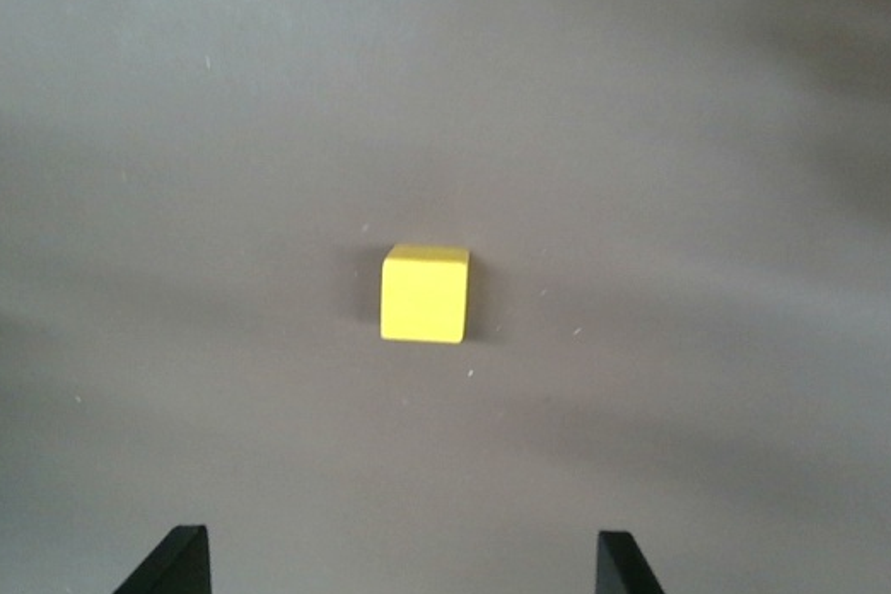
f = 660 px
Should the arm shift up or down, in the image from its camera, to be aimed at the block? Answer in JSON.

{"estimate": "up"}

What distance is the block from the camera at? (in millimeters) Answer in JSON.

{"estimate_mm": 388}

